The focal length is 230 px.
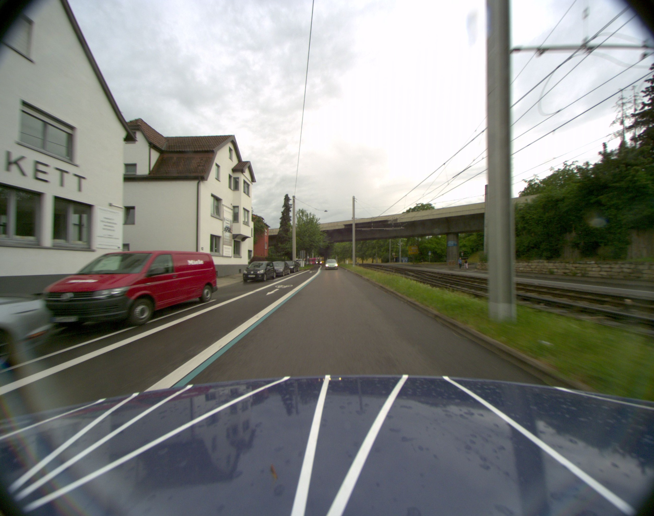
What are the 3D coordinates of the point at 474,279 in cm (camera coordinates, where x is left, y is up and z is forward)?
(-1018, -130, 1598)

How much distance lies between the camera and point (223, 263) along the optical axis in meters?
19.8

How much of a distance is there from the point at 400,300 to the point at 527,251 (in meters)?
25.1

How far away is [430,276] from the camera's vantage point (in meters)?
18.7

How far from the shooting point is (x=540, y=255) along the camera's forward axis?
76.4 feet

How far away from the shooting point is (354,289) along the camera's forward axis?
11815 millimetres

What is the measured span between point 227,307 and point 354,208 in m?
28.0

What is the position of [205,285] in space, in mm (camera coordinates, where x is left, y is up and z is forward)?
(4577, -928, 8553)

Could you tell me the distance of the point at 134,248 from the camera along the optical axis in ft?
54.5

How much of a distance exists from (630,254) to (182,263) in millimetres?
28430

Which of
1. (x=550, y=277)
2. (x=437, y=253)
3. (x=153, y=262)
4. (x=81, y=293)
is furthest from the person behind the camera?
(x=437, y=253)

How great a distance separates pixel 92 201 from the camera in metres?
9.25

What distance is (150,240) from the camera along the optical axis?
653 inches

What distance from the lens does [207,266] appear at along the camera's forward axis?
352 inches

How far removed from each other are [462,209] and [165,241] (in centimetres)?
4137

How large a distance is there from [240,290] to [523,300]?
41.5 feet

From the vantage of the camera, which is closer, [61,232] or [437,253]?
[61,232]

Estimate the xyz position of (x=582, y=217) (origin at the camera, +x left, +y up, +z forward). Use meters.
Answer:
(-21.19, 3.64, 19.15)

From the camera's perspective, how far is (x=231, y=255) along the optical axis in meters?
21.0

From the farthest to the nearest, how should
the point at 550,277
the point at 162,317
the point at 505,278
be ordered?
the point at 550,277, the point at 162,317, the point at 505,278

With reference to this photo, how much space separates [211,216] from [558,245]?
30693mm

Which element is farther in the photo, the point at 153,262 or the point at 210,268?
the point at 210,268

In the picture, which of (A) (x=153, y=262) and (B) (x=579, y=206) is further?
(B) (x=579, y=206)
